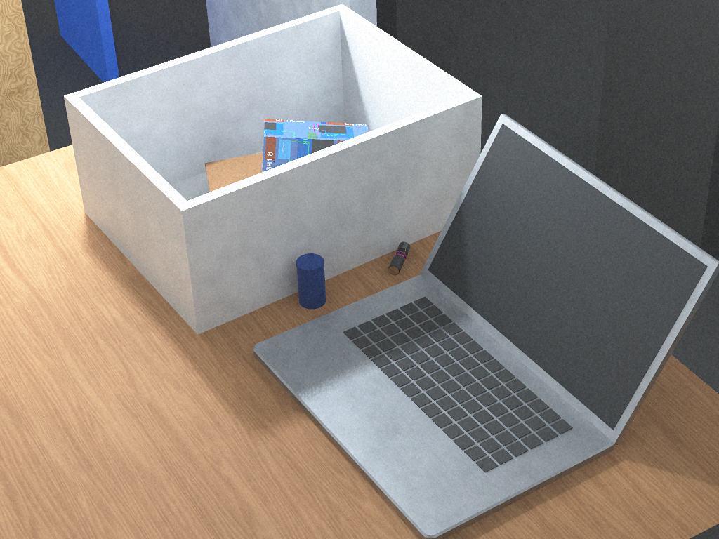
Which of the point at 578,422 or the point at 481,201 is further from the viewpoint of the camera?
the point at 481,201

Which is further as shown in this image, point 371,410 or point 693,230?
point 693,230

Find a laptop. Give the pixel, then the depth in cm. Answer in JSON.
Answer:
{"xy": [500, 340], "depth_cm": 155.0}

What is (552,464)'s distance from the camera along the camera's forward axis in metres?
1.400

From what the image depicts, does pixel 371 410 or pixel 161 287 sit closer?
pixel 371 410

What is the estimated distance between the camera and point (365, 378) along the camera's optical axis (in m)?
1.510

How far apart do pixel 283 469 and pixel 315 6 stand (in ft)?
6.761

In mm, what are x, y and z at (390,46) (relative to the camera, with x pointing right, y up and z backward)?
(38, 280, -1775)

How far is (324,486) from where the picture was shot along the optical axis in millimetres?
1402

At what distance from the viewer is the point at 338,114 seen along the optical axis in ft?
6.370

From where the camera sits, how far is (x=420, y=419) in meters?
1.457

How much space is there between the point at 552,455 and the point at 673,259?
0.229m

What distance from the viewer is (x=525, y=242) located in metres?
1.541

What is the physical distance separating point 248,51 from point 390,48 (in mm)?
182

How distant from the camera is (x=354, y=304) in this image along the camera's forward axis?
161.2 cm

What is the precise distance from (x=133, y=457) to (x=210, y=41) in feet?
9.143

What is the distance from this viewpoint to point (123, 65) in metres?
3.991

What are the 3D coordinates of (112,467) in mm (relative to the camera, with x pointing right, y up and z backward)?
(-250, -201, -1431)
